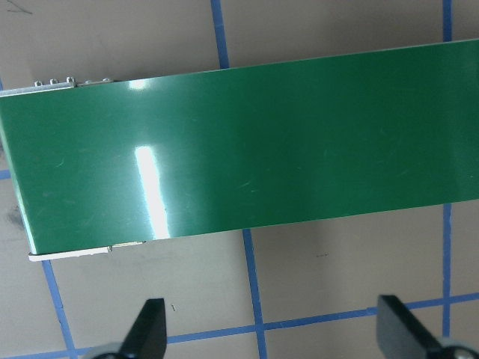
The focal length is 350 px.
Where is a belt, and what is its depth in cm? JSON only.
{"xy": [239, 149], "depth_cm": 32.4}
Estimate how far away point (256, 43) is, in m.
0.36
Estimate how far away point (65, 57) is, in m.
0.36
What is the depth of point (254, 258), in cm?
41.7
